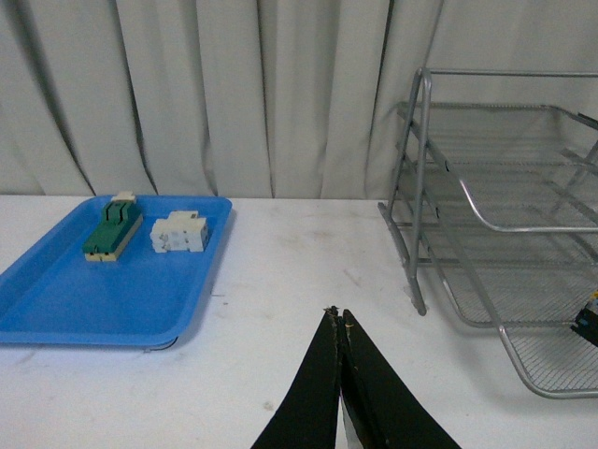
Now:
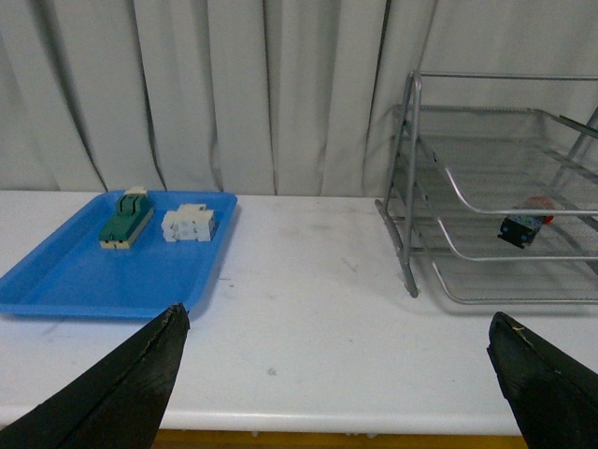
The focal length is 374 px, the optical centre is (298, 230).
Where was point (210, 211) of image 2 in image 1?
[203, 219]
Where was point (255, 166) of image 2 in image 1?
[251, 168]
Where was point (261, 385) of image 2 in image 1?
[256, 423]
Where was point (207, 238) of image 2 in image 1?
[200, 249]
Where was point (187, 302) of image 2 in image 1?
[175, 328]
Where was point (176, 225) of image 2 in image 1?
[165, 236]
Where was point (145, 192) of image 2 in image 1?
[133, 198]
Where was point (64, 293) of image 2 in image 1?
[44, 313]
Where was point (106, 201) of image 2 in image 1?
[91, 208]
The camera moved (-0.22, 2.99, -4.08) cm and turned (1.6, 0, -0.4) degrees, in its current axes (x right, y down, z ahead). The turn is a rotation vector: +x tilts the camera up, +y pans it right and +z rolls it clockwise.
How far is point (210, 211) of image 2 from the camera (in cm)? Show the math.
In image 1: (203, 219)
Lens distortion: small
Without the rotation = (203, 219) rotated by (-1.6, 0, 0.4) degrees = (203, 229)
Shift in y = 229 - 211 = 18 px
Pixels from centre = 229 - 230 = -1 px
Depth = (focal length * move down - pixels from centre * move ahead) / shift = (374 * 2.99 - (-1) * (-4.08)) / 18 = (1118.26 - 4.08) / 18 = 1114.18 / 18 = 61.9 cm
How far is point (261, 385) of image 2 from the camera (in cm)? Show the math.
In image 1: (256, 423)
Lens distortion: small
Without the rotation = (256, 423) rotated by (-1.6, 0, 0.4) degrees = (254, 436)
Shift in y = 436 - 385 = 51 px
Pixels from centre = 436 - 230 = 206 px
Depth = (focal length * move down - pixels from centre * move ahead) / shift = (374 * 2.99 - 206 * (-4.08)) / 51 = (1118.26 - (-840.48)) / 51 = 1958.74 / 51 = 38.4 cm
